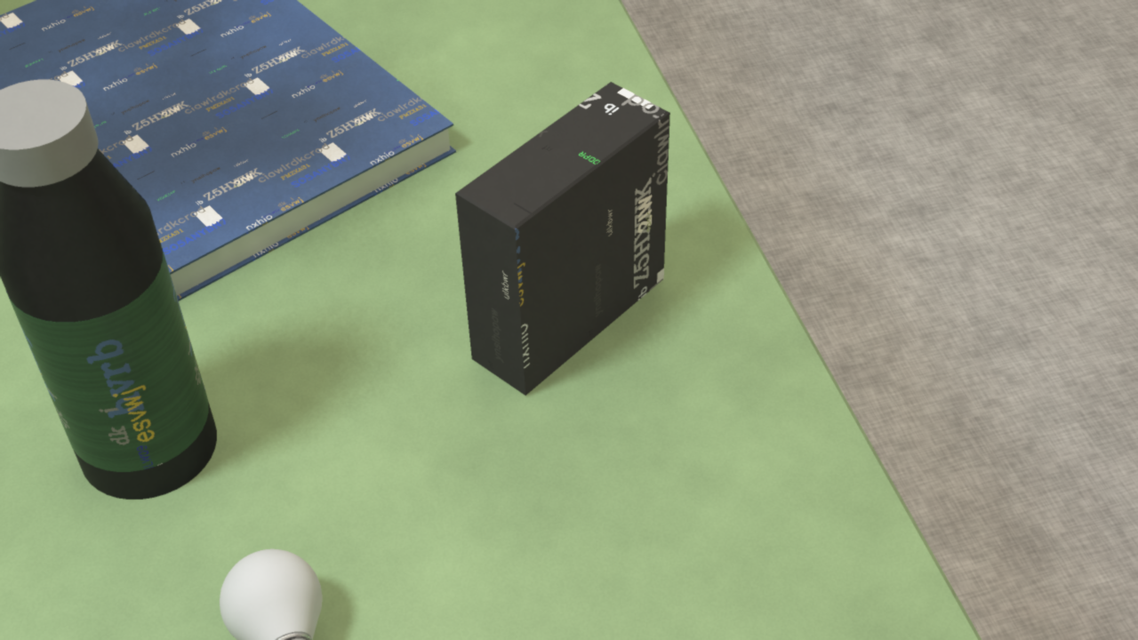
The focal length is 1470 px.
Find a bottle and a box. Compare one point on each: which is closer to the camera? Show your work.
Bottle: at (97, 300), depth: about 41.8 cm
Box: at (564, 235), depth: about 47.7 cm
Depths: 41.8 < 47.7
Answer: bottle
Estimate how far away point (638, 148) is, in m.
0.486
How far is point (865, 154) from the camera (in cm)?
172.1
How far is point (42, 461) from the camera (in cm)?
49.5
